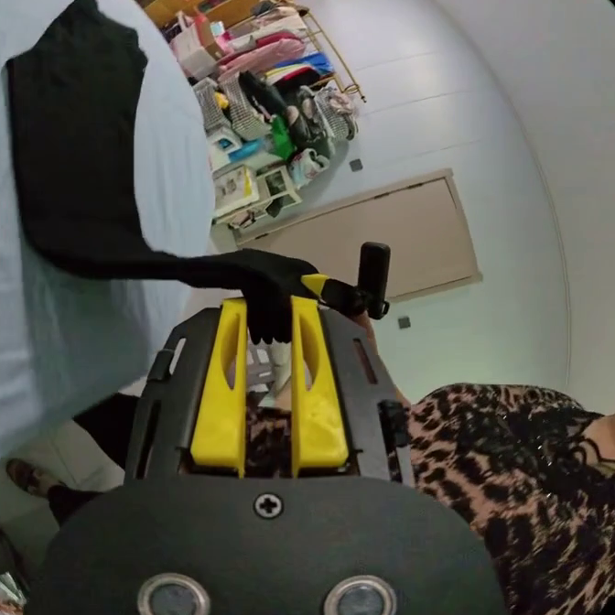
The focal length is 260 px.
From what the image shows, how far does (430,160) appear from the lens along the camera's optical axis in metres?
2.436

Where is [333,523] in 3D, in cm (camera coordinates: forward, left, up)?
(4.4, -0.7, -4.6)

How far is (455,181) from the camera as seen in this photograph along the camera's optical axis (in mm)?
2416

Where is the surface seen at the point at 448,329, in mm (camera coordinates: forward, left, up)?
(2788, -1657, -245)

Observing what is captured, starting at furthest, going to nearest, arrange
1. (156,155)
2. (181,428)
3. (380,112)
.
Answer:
(380,112)
(156,155)
(181,428)

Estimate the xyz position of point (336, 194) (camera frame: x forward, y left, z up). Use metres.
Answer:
(2.773, -0.353, 1.276)

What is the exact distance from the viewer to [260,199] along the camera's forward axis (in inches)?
97.33

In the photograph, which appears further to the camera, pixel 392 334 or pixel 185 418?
pixel 392 334

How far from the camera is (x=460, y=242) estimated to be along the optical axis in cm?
253.1

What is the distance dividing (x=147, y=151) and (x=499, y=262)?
3.258 m

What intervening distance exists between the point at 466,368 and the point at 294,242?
8.461ft

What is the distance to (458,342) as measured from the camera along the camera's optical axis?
278.7cm

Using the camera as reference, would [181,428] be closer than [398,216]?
Yes

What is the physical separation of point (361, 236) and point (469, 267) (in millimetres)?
1277

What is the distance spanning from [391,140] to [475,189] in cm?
107.8

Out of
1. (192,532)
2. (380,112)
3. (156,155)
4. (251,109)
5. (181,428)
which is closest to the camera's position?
(192,532)

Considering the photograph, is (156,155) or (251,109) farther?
(251,109)

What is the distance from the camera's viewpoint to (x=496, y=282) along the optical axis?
2.530m

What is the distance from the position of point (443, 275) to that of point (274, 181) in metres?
2.075

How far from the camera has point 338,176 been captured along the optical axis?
272.0cm

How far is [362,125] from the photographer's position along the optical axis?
2517 millimetres

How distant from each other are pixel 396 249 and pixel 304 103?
177.2 centimetres

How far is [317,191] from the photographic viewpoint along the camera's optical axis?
2.808 meters
